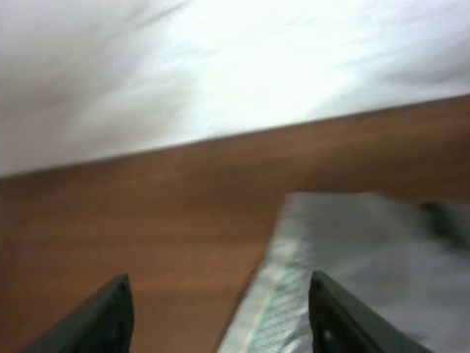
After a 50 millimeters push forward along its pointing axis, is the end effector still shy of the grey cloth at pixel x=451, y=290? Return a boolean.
True

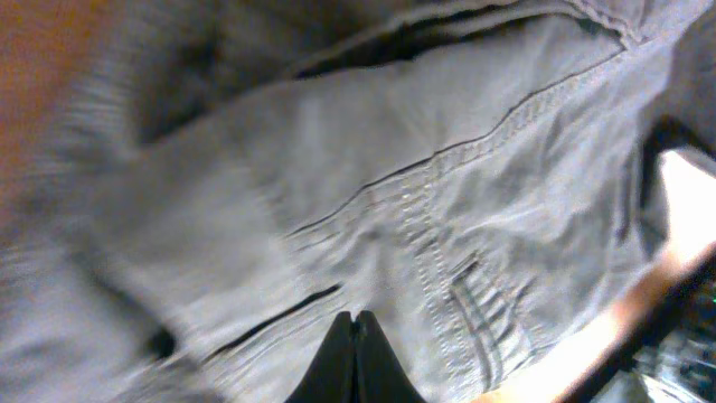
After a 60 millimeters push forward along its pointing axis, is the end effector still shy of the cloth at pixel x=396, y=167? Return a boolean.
False

